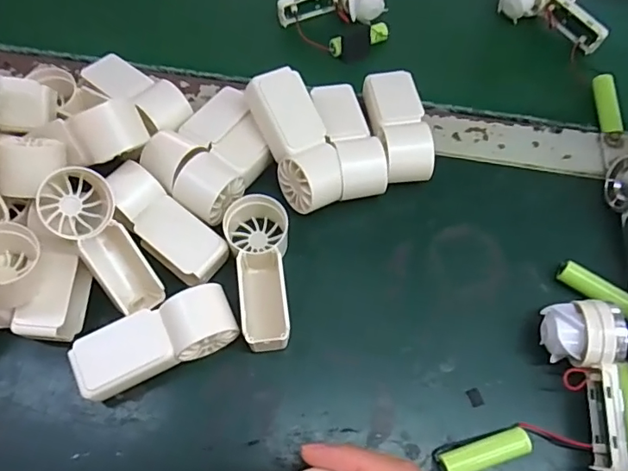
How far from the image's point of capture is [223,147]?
0.34m

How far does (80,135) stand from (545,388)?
324mm

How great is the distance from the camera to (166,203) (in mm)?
330

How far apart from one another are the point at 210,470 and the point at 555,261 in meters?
0.25

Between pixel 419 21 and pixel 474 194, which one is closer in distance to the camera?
pixel 474 194

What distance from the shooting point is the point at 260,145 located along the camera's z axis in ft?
1.14

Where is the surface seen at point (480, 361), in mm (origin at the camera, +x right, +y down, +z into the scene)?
(101, 77, 316)

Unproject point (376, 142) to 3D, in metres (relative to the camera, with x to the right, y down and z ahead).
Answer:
(0.042, -0.062, 0.344)

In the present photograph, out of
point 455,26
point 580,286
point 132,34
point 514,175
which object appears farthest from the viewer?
point 132,34

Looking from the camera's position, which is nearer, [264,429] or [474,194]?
[264,429]

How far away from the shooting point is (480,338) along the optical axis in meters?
0.32

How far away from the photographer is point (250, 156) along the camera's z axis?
1.124 feet

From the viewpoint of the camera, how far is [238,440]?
11.39 inches

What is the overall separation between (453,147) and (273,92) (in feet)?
0.47

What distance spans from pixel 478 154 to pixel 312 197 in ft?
0.47

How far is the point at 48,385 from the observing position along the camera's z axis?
300mm

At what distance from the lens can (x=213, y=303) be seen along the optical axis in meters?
0.29

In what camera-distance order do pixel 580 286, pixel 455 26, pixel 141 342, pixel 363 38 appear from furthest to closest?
1. pixel 455 26
2. pixel 363 38
3. pixel 580 286
4. pixel 141 342

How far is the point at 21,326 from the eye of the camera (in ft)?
0.96

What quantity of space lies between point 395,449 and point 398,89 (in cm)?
24.4

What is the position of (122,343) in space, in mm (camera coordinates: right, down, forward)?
(-109, 62, 287)

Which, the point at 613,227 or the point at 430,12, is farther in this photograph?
the point at 430,12

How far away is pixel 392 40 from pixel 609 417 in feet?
1.31
